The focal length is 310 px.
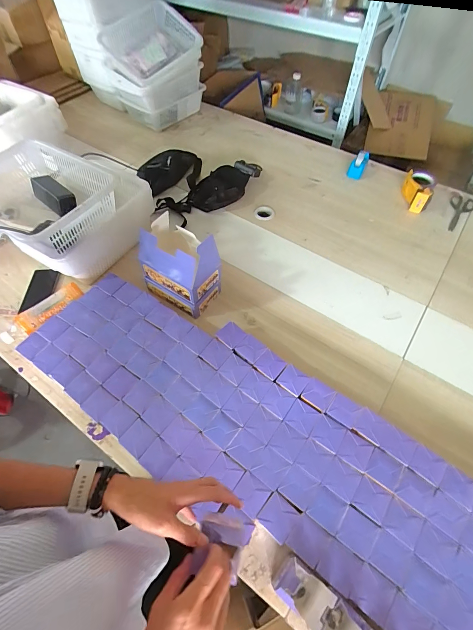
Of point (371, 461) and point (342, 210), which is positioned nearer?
point (371, 461)

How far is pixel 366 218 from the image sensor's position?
1109 millimetres

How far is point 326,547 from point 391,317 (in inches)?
23.37

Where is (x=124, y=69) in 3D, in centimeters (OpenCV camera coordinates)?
(-42.7, -93.9, 117.1)

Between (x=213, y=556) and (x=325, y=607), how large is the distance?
0.861ft

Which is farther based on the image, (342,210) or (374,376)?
(342,210)

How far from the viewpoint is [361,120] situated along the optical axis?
2.011 m

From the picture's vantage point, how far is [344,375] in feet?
2.557

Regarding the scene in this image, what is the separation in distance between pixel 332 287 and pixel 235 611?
3.074 ft

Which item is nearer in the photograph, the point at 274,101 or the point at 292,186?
the point at 292,186

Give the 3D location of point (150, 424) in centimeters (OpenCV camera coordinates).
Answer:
(-18.2, 23.2, 64.9)

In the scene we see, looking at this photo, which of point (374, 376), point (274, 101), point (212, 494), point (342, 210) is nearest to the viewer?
point (212, 494)

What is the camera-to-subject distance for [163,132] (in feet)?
4.742

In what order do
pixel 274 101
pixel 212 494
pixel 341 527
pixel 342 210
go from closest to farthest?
pixel 212 494
pixel 341 527
pixel 342 210
pixel 274 101

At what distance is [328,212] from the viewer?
1123 mm

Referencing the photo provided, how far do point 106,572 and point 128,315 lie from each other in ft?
1.803

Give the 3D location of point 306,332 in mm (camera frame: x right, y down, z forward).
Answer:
(192, 48, 834)

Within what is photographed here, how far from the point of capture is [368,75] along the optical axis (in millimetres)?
1849

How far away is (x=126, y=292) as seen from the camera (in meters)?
0.838

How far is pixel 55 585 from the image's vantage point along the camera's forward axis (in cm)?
27.7

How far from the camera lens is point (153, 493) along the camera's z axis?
39.1cm

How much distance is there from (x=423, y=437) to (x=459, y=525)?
17.9 cm

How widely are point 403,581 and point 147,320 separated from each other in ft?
2.365
